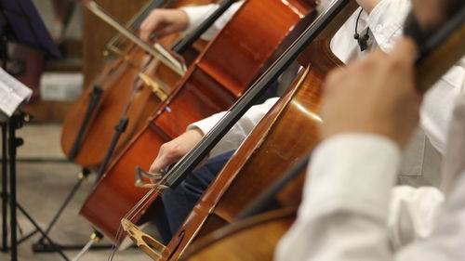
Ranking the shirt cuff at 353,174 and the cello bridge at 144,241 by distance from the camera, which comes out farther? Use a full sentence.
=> Comparing how far the shirt cuff at 353,174 and the cello bridge at 144,241 are from the camera, the farther is the cello bridge.
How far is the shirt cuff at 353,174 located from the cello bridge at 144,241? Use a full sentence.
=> The cello bridge at 144,241 lies at a distance from the shirt cuff at 353,174 of about 0.65 meters.
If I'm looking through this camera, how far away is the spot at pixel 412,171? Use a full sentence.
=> The spot at pixel 412,171 lies at roughly 1.86 meters from the camera.
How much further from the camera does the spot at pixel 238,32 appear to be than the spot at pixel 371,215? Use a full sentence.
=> The range offset of the spot at pixel 238,32 beyond the spot at pixel 371,215 is 1.08 meters.
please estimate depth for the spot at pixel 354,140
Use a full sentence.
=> The distance from the camera to the spot at pixel 354,140 comes out to 1.16 meters.
